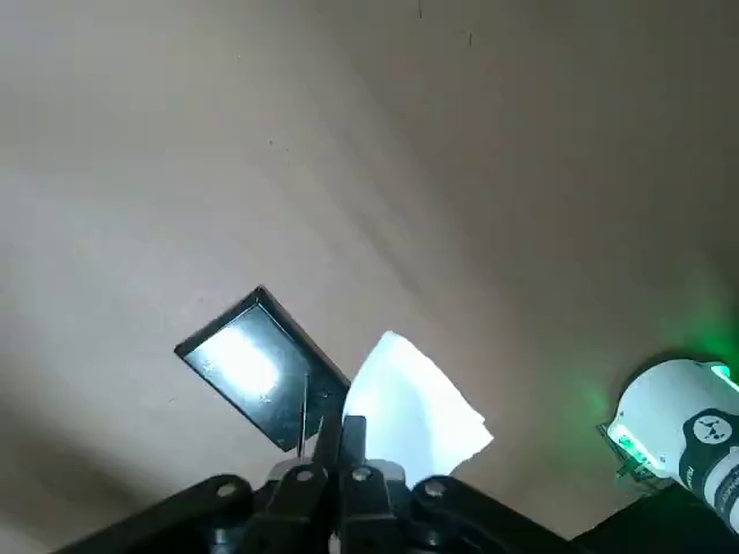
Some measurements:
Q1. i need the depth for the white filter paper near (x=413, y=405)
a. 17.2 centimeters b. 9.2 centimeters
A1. a

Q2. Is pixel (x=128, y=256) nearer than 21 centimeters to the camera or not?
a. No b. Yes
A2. a

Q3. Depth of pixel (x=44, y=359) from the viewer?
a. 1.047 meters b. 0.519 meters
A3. b

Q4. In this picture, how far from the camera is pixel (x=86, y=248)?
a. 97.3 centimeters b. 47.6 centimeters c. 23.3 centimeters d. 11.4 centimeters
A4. b

